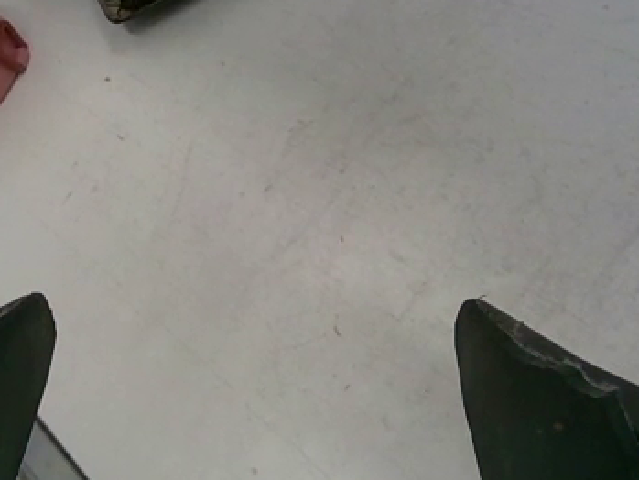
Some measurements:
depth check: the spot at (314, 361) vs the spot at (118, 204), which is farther The spot at (118, 204).
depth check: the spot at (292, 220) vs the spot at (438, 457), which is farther The spot at (292, 220).
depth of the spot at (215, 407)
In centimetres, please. About 40.5 centimetres.
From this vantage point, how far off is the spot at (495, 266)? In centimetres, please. About 38.6 centimetres.
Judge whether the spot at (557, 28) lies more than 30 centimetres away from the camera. Yes.
